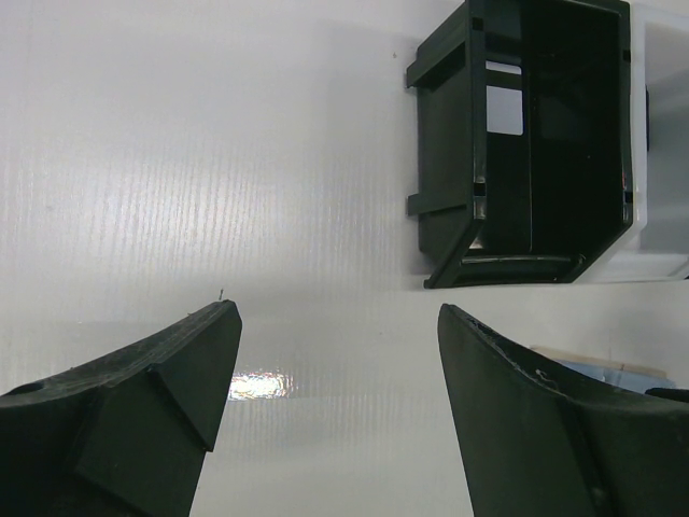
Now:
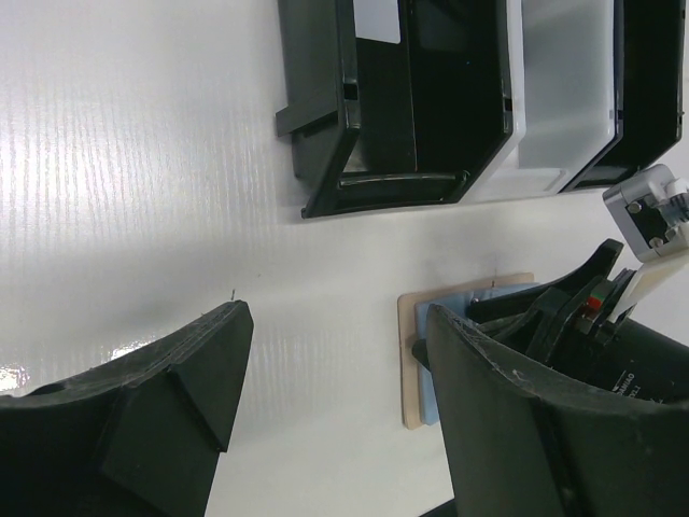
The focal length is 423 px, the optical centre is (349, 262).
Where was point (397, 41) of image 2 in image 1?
[520, 133]
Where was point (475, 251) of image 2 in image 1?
[588, 330]
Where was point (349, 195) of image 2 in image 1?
[468, 271]
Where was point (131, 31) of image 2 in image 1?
[304, 133]
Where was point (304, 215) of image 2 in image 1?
[426, 285]
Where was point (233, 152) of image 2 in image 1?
[370, 227]
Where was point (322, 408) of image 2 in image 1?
[424, 465]
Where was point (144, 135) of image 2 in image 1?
[304, 211]
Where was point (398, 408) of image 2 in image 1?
hidden
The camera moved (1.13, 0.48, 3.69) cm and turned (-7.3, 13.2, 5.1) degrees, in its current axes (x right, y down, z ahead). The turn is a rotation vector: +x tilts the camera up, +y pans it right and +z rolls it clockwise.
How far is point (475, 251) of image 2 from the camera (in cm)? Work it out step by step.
Match in image 1: (588, 330)
Lens distortion: small
Corrected for the turn = (588, 330) rotated by (7.3, -13.2, -5.1) degrees = (473, 256)
Shift in y = 256 - 251 = 5 px, too small to triangulate
Depth ~ 35.2 cm
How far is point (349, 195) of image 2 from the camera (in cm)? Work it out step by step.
Match in image 1: (468, 271)
Lens distortion: small
Corrected for the turn = (468, 271) rotated by (7.3, -13.2, -5.1) degrees = (366, 211)
Shift in x = 366 - 349 = 17 px
Pixels from centre = 366 - 349 = 17 px
Depth = (focal length * move right - pixels from centre * move ahead) / shift = (423 * 1.13 - 17 * 3.69) / 17 = (477.99 - 62.73) / 17 = 415.26 / 17 = 24.4 cm
